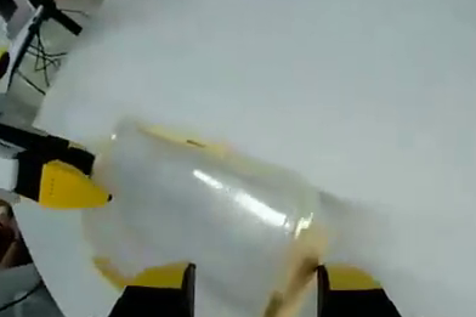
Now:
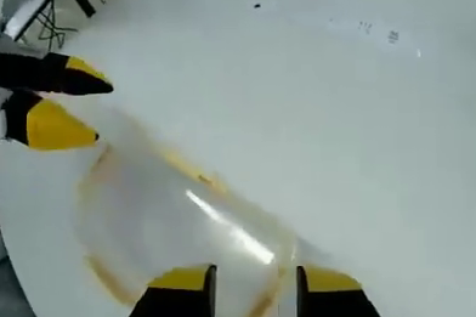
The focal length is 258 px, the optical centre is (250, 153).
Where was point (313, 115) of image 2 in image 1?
[309, 60]
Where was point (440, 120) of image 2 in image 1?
[448, 39]
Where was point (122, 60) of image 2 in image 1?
[113, 61]
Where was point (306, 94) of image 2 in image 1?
[297, 41]
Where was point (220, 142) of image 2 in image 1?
[216, 111]
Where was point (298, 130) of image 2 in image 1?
[294, 79]
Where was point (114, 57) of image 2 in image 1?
[107, 61]
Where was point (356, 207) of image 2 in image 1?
[375, 147]
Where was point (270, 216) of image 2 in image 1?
[280, 177]
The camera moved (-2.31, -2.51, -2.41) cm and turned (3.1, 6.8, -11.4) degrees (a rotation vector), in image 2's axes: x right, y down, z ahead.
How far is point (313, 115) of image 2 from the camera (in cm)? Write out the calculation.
In image 1: (309, 60)
Lens distortion: too large to triangulate
Depth ≈ 25.8 cm
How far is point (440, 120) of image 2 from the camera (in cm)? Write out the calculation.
In image 1: (448, 39)
Lens distortion: too large to triangulate
Depth ≈ 22.3 cm
